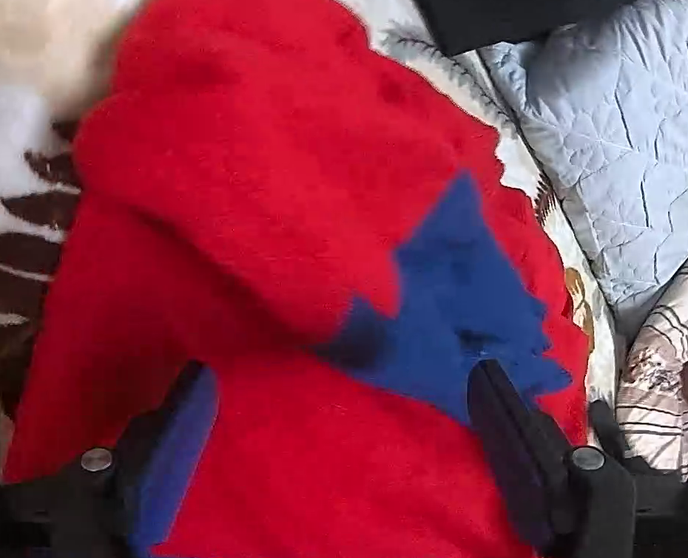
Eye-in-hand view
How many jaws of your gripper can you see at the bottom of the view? Two gripper jaws.
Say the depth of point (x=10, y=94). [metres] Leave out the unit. 0.088
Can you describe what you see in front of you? A large piece of red fabric with a jagged blue shape on it lies rumpled over a cream patterned cloth with dark brown leaf-like markings. To the right are a pale quilted pillow and part of a beige patterned fabric, and there is a dark object at the top edge. My dark gripper jaws reach in from the bottom of the view.
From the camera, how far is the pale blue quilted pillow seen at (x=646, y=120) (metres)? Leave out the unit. 0.398
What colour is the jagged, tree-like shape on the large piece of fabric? The jagged shape is blue.
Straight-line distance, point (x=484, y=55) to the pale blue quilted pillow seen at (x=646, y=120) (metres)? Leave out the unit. 0.199
